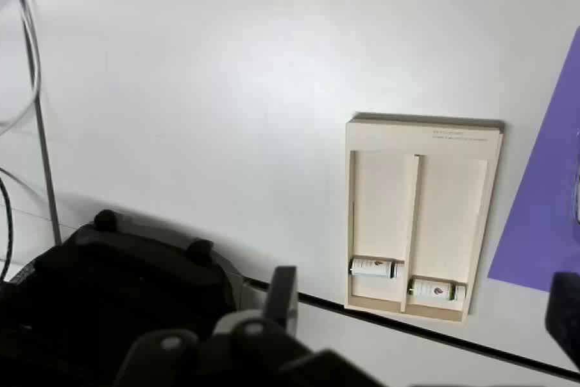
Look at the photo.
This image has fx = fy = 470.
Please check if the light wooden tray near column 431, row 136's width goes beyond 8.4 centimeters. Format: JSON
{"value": true}
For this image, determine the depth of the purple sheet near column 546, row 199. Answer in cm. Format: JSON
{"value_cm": 59.4}
